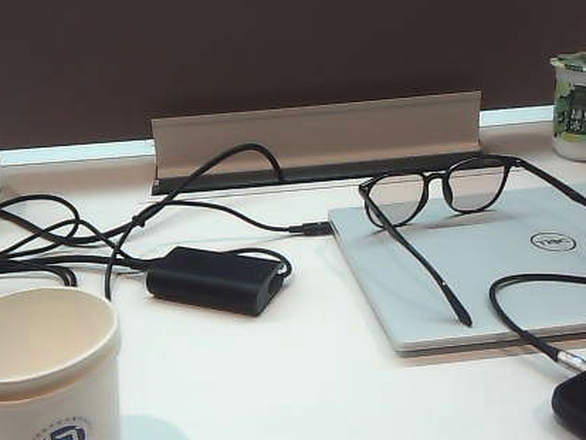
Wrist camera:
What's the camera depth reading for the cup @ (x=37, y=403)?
approximately 236 mm

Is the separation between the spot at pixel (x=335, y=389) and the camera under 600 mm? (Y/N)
Y

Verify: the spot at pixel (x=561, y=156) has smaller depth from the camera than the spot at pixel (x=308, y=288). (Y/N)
N

